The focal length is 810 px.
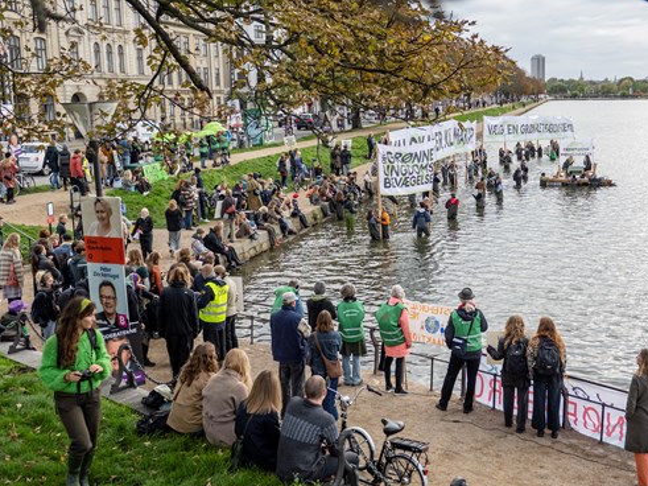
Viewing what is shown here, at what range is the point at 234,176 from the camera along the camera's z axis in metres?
42.5

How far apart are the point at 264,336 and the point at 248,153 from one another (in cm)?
3303

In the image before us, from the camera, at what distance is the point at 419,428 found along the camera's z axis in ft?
38.6

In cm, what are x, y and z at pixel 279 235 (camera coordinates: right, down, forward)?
(-178, -29, 3234)

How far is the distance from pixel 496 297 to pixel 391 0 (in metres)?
18.9

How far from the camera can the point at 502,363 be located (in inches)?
467

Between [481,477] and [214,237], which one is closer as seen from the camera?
[481,477]

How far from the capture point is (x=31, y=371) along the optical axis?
11.9 m

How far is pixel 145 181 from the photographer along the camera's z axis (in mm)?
34646

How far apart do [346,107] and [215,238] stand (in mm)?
16573

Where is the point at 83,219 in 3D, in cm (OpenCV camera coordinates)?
(-340, -33, 1165)

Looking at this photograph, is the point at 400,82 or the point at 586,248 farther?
the point at 586,248

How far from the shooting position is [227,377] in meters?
8.62

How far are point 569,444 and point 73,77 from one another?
376 inches

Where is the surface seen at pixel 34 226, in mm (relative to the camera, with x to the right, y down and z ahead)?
(-9424, -543, 26963)

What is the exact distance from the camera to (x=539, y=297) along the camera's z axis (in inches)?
905

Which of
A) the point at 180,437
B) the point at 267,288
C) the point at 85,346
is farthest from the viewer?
the point at 267,288

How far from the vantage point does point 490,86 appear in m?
9.47

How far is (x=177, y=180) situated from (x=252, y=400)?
88.9 feet

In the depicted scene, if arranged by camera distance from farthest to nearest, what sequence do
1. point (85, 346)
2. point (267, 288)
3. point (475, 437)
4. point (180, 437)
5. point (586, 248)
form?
point (586, 248)
point (267, 288)
point (475, 437)
point (180, 437)
point (85, 346)

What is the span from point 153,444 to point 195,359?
1.08 metres

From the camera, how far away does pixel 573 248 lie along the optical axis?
3017cm

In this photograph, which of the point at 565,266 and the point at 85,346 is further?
the point at 565,266
